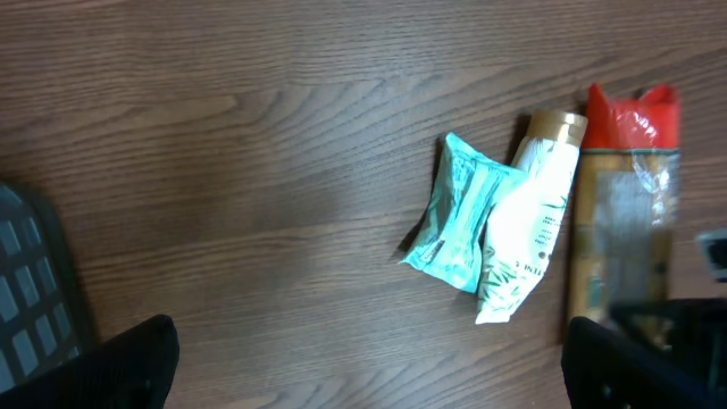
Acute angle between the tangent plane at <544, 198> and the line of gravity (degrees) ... 64°
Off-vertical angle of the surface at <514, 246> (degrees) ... 85°
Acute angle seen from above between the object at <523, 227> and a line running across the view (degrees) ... 78°
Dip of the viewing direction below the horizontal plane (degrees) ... 78°
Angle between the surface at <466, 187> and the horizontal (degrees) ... 12°
